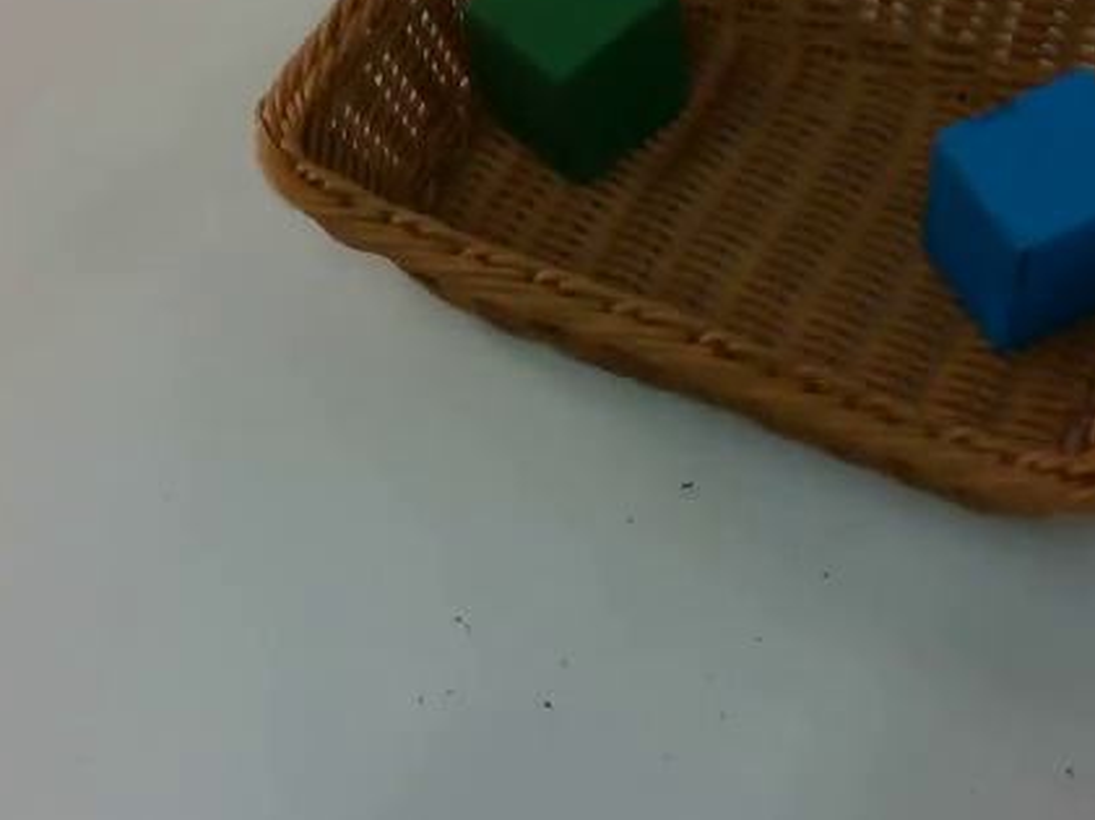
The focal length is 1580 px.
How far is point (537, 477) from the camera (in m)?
0.499
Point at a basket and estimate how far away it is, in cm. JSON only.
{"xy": [742, 266], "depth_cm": 50.9}
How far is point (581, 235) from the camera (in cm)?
52.2
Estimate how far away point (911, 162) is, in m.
0.519
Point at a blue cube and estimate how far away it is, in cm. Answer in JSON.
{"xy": [1054, 196], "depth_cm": 44.2}
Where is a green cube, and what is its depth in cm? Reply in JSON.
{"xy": [573, 40], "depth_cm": 48.8}
